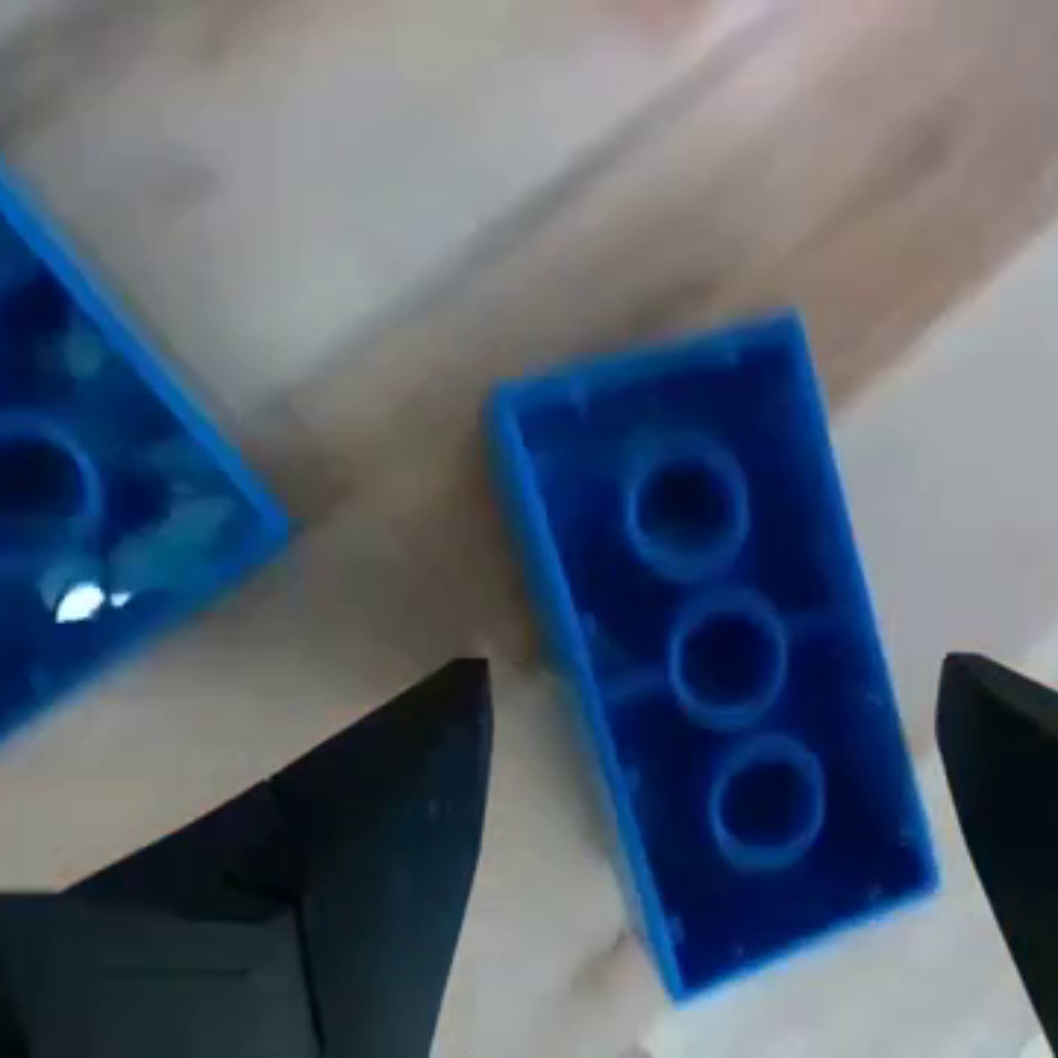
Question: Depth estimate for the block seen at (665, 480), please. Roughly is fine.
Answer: Roughly 4 inches.

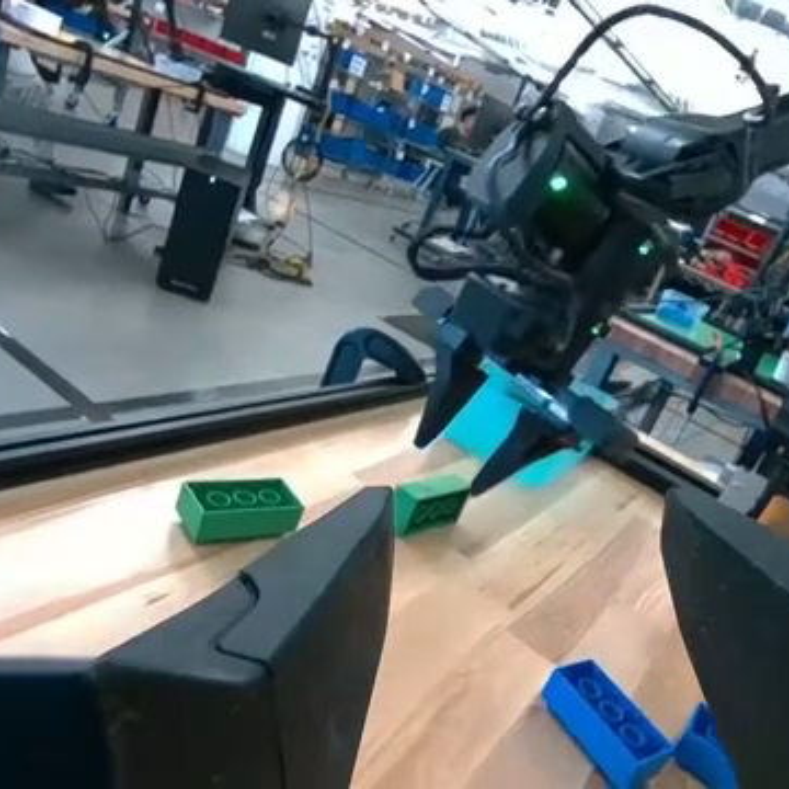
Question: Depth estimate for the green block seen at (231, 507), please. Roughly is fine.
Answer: Roughly 16 inches.

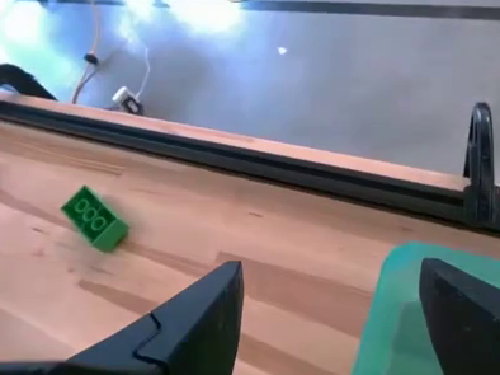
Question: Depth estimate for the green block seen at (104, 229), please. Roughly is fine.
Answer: Roughly 14 inches.

